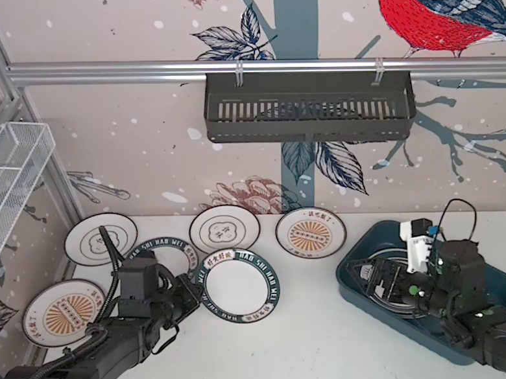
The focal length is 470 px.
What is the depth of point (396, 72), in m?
0.921
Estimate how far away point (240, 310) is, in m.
0.960
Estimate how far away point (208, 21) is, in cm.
90.0
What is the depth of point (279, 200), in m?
1.233
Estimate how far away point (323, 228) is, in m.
1.201
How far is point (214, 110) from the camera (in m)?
0.949
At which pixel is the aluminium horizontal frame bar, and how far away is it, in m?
(13, 68), 0.935 m
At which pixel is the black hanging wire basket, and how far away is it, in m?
(238, 107), 0.953 m
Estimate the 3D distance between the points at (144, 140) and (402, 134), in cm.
57.3
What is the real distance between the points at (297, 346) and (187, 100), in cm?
57.9
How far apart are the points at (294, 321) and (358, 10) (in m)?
0.629
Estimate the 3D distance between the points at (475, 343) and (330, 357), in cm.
37.8
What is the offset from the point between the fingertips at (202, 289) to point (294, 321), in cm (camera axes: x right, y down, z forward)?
18.6, 7.2, 7.3
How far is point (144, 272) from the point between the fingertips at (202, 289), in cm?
22.3
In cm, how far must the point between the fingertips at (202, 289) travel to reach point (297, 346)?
23.1
